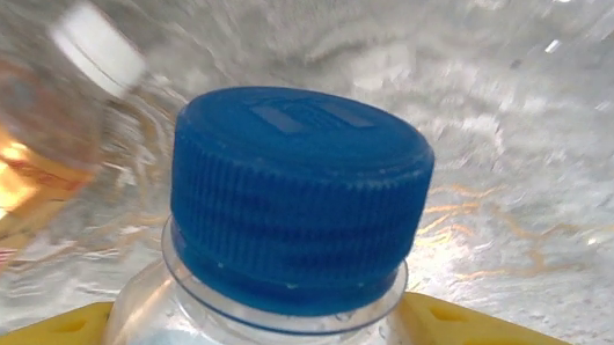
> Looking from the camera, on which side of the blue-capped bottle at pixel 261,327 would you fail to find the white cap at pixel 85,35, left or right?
right
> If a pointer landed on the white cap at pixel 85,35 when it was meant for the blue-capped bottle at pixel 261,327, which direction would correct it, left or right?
right
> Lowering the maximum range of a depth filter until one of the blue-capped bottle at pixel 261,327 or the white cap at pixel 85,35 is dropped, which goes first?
the white cap
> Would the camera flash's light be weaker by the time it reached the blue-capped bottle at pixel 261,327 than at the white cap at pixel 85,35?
no
